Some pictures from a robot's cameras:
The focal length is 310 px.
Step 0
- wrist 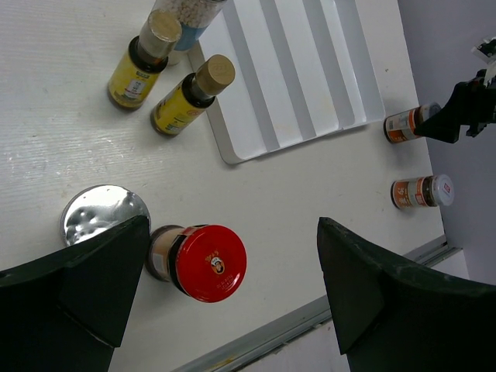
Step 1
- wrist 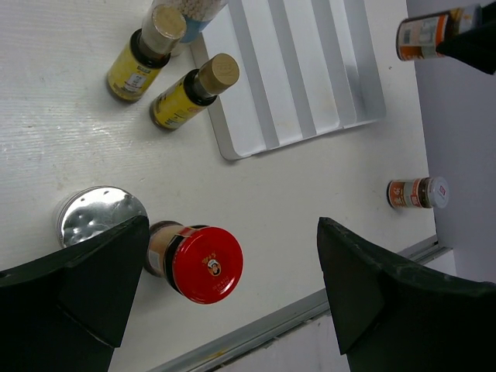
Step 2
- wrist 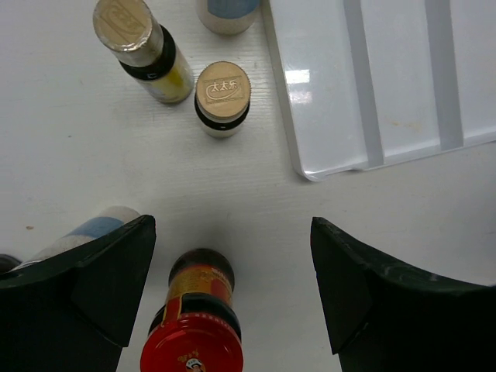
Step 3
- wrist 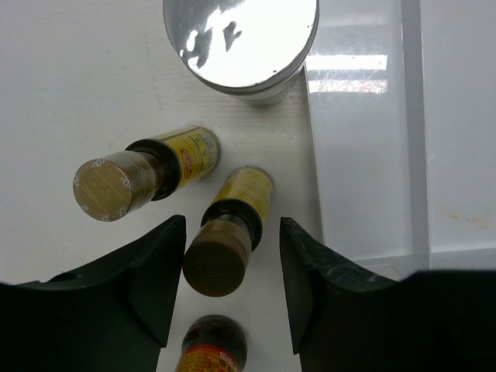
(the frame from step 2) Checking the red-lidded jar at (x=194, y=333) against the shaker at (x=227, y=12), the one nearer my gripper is the red-lidded jar.
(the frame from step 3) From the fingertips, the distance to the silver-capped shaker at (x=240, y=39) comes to 3 inches.
